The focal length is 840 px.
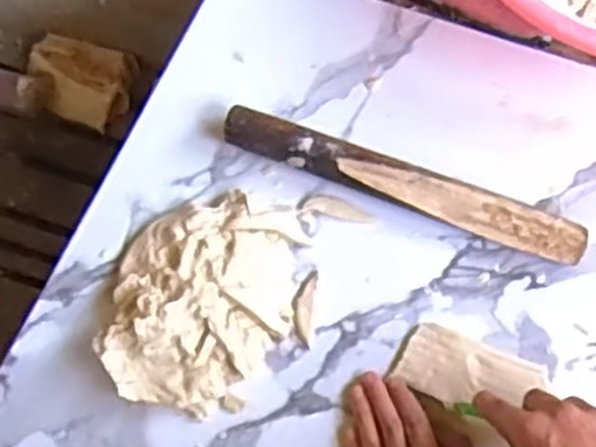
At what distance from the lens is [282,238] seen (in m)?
0.689

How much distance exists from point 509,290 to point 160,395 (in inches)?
10.92

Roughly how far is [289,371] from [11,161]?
2.330 feet

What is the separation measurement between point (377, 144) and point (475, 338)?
0.602 feet

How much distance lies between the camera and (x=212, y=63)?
75.4 cm

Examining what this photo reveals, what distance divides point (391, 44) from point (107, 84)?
1.926 ft

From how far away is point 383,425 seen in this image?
615 millimetres

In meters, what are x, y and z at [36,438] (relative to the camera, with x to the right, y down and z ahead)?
(-0.197, 0.163, 0.683)

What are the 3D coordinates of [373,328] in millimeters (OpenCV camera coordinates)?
(60, 82, 658)

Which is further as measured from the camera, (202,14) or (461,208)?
(202,14)

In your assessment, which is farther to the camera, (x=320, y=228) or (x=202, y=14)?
(x=202, y=14)

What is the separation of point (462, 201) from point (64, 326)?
33.4 cm

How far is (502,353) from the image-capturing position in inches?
24.90

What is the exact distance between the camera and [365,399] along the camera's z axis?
0.633 m

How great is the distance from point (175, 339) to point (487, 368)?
0.235 metres

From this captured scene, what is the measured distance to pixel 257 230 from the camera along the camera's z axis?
68.8 cm

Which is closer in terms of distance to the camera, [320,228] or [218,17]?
[320,228]

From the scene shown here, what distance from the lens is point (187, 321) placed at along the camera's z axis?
0.648m

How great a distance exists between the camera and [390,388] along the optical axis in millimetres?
625

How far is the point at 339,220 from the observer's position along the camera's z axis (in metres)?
0.692

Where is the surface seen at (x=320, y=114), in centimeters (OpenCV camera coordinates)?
(2.0, -9.4, 72.4)
